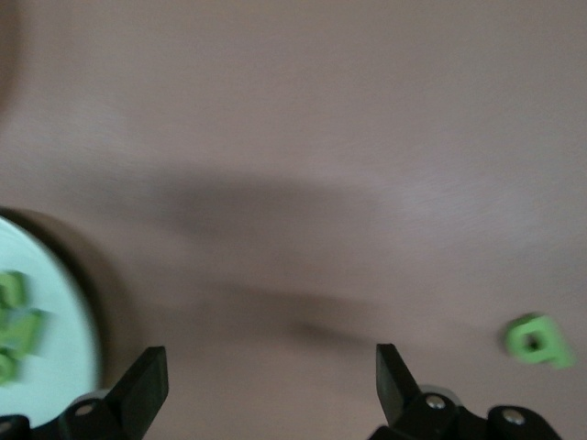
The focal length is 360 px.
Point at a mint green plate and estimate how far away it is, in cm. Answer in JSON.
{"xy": [49, 346], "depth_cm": 22.8}
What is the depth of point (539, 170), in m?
0.200
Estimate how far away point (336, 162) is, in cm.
21.0
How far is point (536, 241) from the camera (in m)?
0.202
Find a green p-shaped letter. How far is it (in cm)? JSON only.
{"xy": [535, 339], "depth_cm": 20.3}
